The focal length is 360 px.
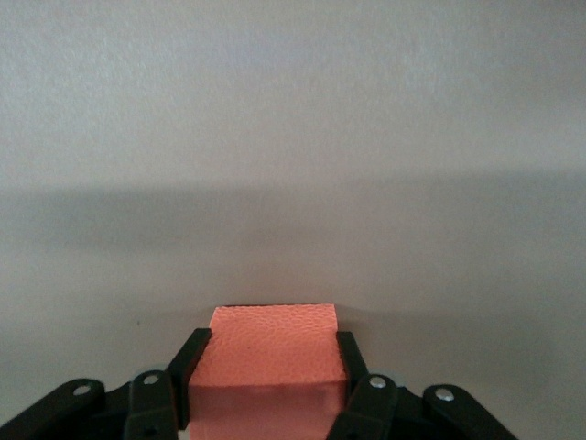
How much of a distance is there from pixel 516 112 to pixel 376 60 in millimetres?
64

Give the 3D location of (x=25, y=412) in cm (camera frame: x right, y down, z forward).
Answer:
(-7.5, 5.2, 9.8)

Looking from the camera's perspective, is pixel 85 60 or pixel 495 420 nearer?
pixel 495 420

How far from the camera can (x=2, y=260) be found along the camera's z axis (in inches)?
6.97

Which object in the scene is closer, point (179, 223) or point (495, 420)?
point (495, 420)

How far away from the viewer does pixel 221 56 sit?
0.490ft

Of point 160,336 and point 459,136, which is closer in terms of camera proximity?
point 459,136

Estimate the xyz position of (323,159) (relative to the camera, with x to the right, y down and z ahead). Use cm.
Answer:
(1.2, -2.8, 15.8)

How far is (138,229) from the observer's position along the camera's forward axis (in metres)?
0.169

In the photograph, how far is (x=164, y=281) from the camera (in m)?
0.175

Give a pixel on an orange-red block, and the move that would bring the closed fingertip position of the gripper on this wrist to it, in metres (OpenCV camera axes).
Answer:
(272, 342), offset (0.001, -0.015, -0.022)

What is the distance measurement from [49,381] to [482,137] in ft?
0.828

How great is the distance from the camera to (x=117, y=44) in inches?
5.91

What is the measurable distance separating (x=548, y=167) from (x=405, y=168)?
6.2 centimetres

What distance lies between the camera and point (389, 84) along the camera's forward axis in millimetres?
149

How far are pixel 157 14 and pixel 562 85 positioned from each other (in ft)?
0.563

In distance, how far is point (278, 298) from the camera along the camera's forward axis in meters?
0.175

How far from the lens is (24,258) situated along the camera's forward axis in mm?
176
